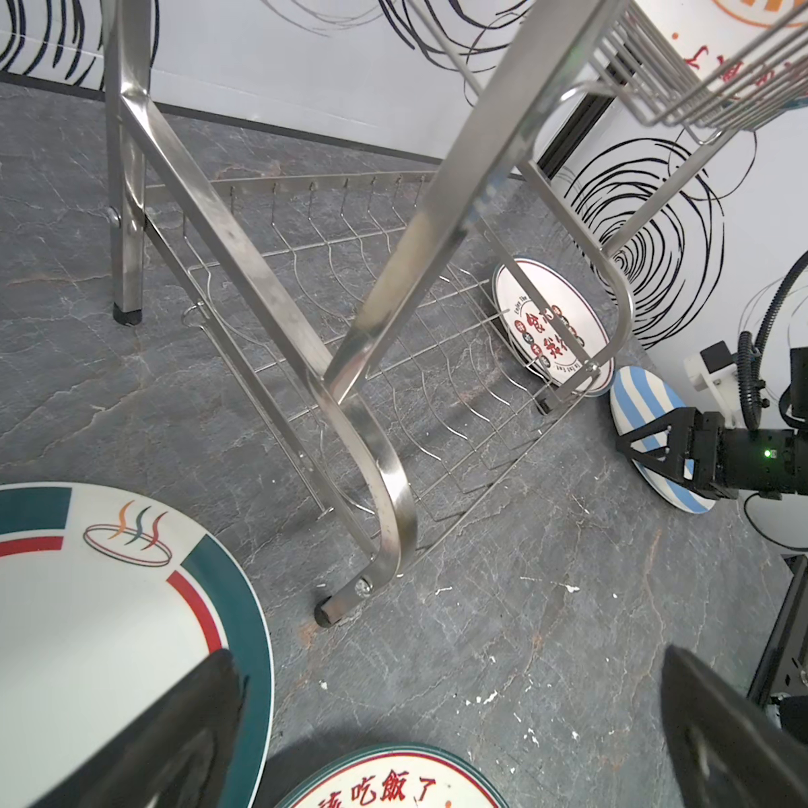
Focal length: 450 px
Prompt: Estimate depth: the teal-and-red-rimmed plate near <15, 613>.
Response: about 20.7 centimeters

Prompt: how far sideways is the teal rim plate near <396, 772> from the tool tip
Response: left: 2.9 centimeters

Prompt: Q: Based on the wrist camera image, which vertical direction must the end effector shift to point directly at the teal rim plate near <396, 772>?
Response: down

Prompt: How far must the jaws travel forward to reach the level of the teal rim plate near <396, 772>?
Response: about 7.8 centimeters

Prompt: Does the end effector have to travel left to line up with the teal-and-red-rimmed plate near <15, 613>? Return a boolean.
Response: true

